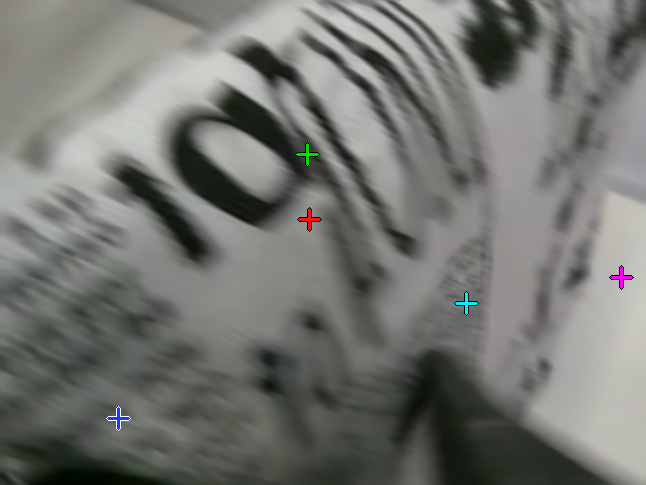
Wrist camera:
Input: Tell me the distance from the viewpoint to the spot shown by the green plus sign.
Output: 10.4cm.
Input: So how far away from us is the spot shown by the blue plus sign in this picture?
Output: 9.0cm.
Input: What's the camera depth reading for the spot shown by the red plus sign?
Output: 10.2cm.
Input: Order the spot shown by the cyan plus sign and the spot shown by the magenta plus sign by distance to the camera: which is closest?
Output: The spot shown by the cyan plus sign.
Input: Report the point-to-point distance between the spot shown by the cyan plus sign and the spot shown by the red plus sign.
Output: 5.2cm.
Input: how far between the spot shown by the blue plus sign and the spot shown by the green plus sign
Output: 4.1cm.
